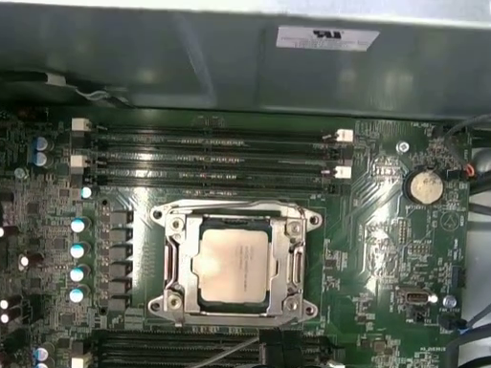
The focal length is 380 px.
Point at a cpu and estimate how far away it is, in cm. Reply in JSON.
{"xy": [233, 267], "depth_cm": 22.5}
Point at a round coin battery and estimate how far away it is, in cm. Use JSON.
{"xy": [424, 187], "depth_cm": 22.9}
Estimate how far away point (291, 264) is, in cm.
22.8
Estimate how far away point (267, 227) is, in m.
0.227
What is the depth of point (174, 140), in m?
0.228
